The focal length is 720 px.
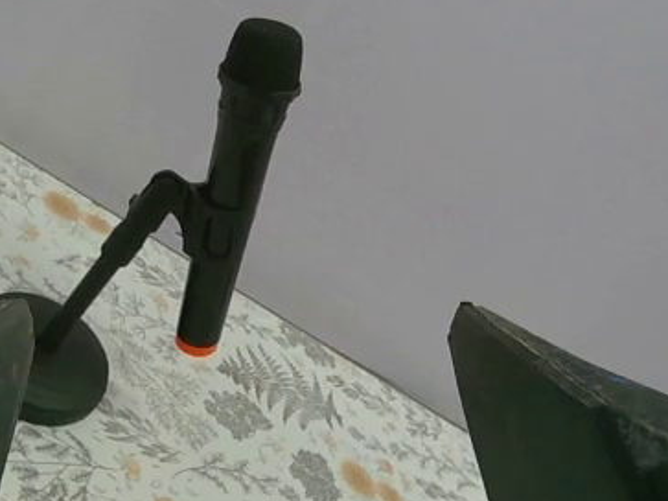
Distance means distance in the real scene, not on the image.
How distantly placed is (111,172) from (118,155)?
0.022m

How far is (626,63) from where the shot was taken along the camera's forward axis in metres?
0.726

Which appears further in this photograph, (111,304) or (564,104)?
(564,104)

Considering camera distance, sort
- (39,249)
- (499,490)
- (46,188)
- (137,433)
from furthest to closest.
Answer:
(46,188), (39,249), (137,433), (499,490)

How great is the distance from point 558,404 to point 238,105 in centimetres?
33.4

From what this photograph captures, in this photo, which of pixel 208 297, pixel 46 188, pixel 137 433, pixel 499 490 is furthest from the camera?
pixel 46 188

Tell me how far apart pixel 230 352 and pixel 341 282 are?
0.186 meters

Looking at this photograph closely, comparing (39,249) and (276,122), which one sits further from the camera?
(39,249)

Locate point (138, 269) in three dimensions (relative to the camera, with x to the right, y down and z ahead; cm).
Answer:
(-19.2, 1.9, 69.5)

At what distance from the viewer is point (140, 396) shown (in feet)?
1.866

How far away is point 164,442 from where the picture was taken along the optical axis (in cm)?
55.1

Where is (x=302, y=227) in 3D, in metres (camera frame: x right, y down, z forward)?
(-0.036, -0.026, 0.799)

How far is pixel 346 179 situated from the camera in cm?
77.3

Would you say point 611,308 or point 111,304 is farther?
point 611,308

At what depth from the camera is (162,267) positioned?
2.377ft

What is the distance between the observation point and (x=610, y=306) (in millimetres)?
882

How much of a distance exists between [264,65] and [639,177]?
53.3 centimetres

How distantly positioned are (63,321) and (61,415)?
0.066m

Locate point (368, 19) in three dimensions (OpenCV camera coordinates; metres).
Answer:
(0.032, -0.219, 0.687)

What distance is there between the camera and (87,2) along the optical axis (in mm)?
657

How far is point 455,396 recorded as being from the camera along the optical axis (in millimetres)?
940

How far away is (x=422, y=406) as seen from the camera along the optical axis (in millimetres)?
896

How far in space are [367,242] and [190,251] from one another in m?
0.369
